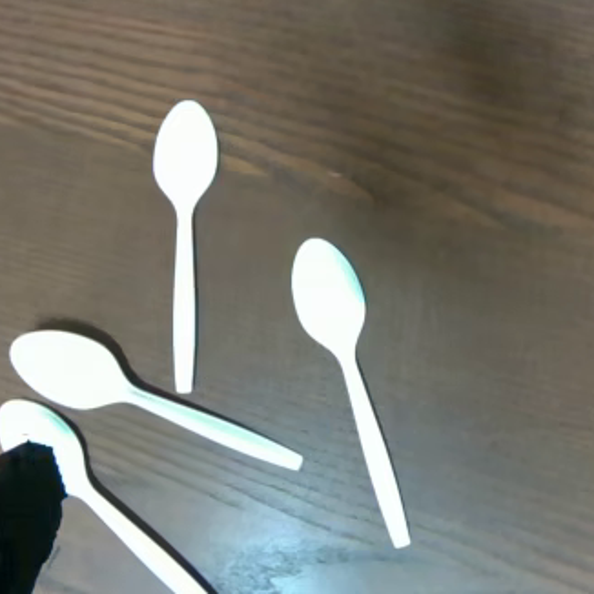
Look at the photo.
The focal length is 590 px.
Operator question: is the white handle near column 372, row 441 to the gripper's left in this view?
no
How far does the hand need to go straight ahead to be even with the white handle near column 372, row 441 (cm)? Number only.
17.1
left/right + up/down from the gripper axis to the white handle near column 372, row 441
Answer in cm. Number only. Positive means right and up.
2.3, -15.0
